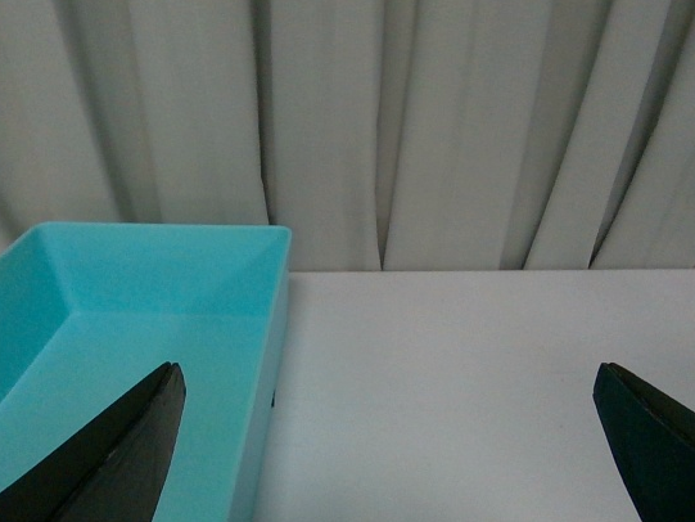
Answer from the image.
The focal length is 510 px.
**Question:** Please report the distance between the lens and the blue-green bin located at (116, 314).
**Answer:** 504 millimeters

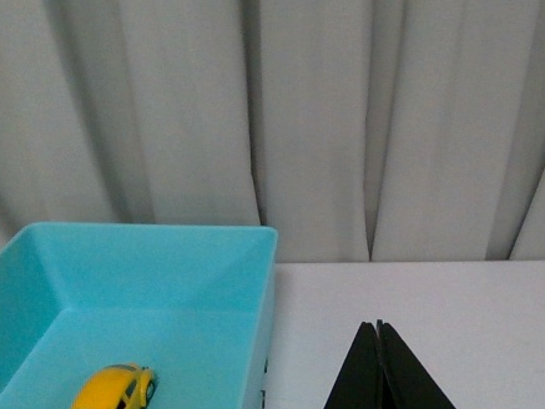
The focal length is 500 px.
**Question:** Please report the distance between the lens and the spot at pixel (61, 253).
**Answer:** 492 millimeters

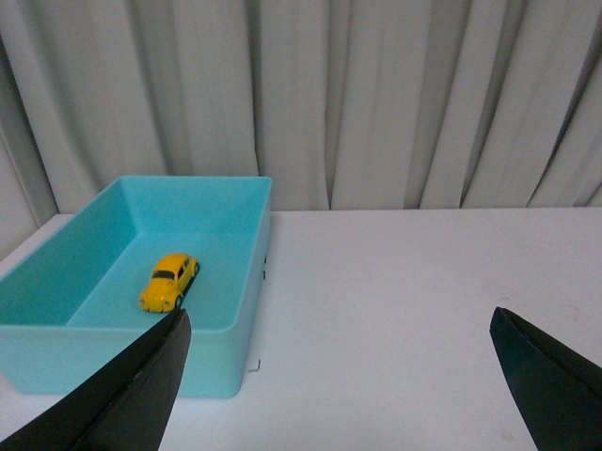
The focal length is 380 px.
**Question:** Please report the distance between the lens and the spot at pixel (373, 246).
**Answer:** 603 millimeters

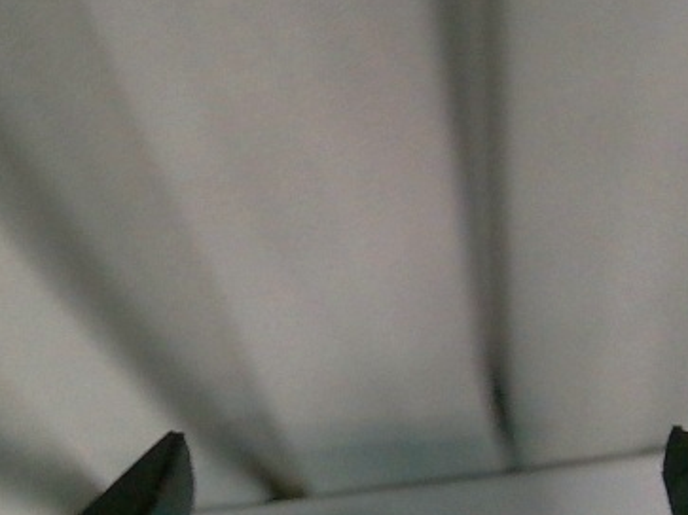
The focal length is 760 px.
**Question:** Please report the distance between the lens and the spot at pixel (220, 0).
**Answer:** 197 millimeters

